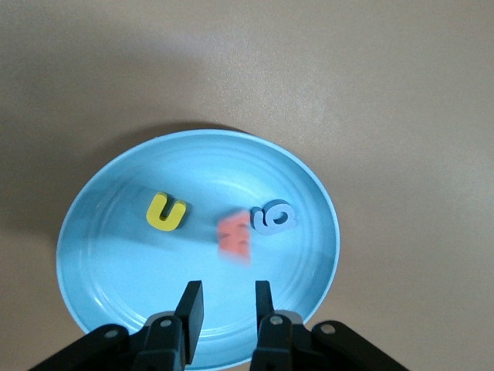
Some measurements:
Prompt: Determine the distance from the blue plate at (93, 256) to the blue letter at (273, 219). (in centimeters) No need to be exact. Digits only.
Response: 13

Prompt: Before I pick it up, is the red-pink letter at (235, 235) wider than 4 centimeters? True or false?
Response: false

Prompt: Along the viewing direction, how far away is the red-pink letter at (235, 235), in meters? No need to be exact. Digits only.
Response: 0.23

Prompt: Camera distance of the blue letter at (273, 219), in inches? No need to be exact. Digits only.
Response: 9

